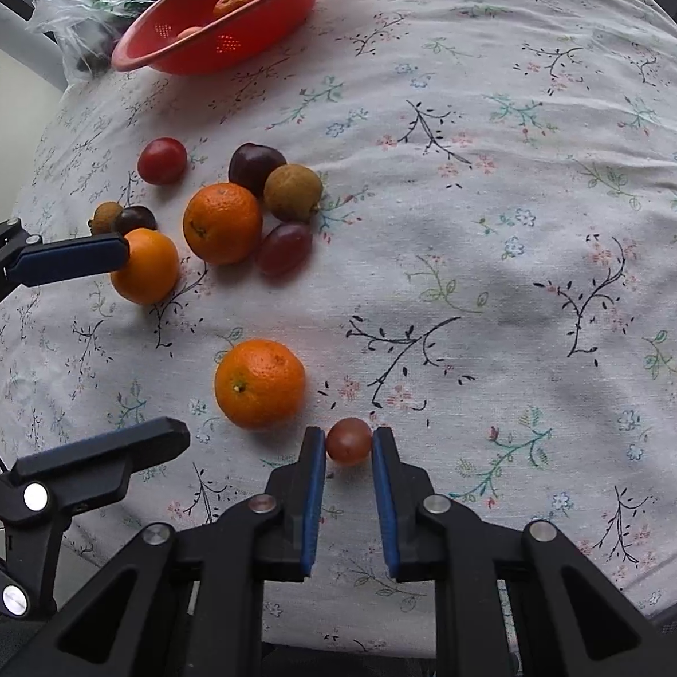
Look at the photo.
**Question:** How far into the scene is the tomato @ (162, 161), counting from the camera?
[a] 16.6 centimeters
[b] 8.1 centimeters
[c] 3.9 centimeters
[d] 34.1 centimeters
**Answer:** [a]

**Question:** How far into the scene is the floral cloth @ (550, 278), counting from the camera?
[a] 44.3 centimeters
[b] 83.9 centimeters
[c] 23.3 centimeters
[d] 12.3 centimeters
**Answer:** [d]

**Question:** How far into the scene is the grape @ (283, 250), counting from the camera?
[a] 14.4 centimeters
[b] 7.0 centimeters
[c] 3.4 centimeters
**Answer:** [a]

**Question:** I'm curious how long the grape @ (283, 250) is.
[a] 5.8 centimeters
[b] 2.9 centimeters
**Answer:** [b]

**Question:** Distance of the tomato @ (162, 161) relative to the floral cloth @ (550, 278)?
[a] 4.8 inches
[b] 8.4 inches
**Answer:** [b]

